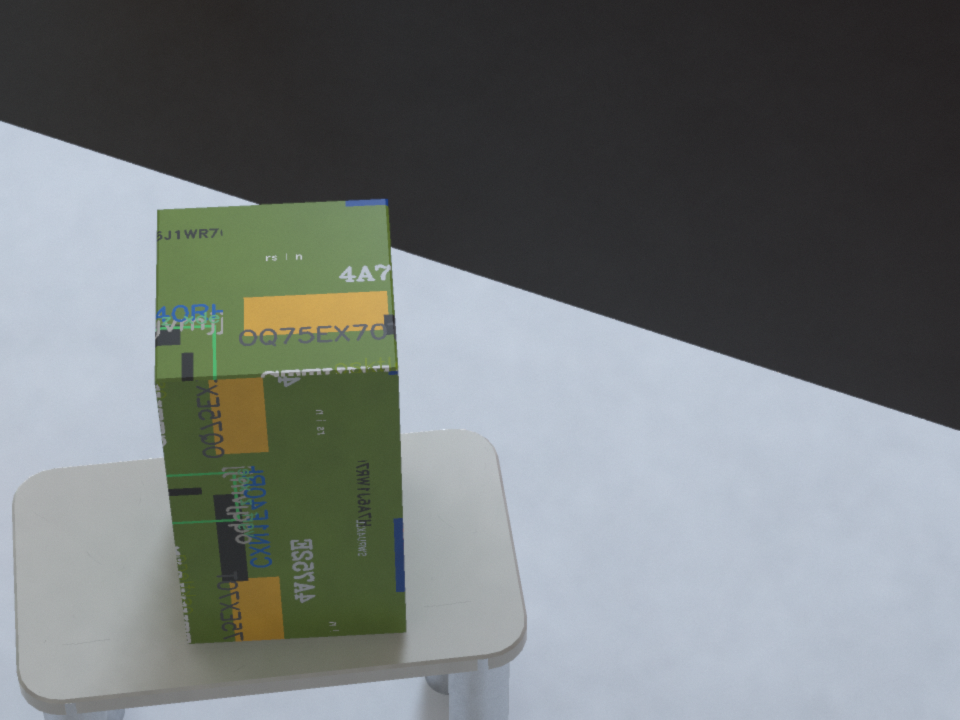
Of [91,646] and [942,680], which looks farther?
[942,680]

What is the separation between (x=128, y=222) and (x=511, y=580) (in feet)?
1.177

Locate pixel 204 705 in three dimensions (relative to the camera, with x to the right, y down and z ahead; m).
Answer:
(-0.102, 0.127, 1.048)

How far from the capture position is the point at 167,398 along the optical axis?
32.29 inches

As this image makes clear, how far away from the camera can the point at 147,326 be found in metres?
1.177

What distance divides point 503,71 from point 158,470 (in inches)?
61.24

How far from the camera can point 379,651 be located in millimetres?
906

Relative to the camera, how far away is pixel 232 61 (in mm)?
2488

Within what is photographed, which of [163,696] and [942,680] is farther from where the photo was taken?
[942,680]

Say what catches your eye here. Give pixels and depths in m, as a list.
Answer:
- box (281, 419): 0.830 m

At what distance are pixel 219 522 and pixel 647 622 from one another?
259 millimetres

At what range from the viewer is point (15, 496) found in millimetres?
949

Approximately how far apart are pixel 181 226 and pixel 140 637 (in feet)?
0.462

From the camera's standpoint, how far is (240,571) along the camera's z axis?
34.69 inches

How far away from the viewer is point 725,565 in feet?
3.584

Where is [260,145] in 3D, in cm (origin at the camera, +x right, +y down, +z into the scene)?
(-18.7, -18.2, 241.6)

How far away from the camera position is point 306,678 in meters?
0.900

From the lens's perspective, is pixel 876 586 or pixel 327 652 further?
pixel 876 586
